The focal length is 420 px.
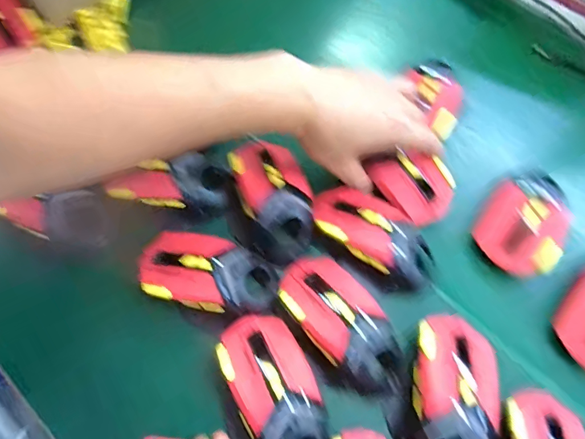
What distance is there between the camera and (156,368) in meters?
0.369

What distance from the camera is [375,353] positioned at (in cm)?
32.4

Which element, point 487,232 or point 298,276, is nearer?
point 298,276

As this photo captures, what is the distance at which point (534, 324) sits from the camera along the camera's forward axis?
41.0cm

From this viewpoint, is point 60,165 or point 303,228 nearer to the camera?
point 60,165

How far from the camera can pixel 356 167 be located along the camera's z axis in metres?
0.377

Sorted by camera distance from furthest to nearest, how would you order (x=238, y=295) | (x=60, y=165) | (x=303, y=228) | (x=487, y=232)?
1. (x=487, y=232)
2. (x=303, y=228)
3. (x=238, y=295)
4. (x=60, y=165)

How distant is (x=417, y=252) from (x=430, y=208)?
0.058 meters

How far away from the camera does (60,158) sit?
25.5 centimetres

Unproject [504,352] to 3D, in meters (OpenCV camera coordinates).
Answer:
(0.193, 0.121, 0.400)

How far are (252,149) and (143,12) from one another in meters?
0.304

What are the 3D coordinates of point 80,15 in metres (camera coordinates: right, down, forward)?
(-0.236, -0.226, 0.456)

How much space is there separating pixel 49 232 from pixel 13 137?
0.144 meters

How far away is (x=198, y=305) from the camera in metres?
0.337

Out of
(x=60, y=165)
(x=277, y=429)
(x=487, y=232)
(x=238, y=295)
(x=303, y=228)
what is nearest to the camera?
(x=60, y=165)

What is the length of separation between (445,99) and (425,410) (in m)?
0.301

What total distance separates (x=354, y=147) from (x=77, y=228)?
251 millimetres

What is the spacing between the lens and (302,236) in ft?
1.218

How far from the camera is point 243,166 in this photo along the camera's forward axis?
388mm

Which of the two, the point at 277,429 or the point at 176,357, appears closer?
the point at 277,429

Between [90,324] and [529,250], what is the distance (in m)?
0.395

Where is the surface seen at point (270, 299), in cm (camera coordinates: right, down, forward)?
(-1.9, 6.7, 35.5)

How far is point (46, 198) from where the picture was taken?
0.351m
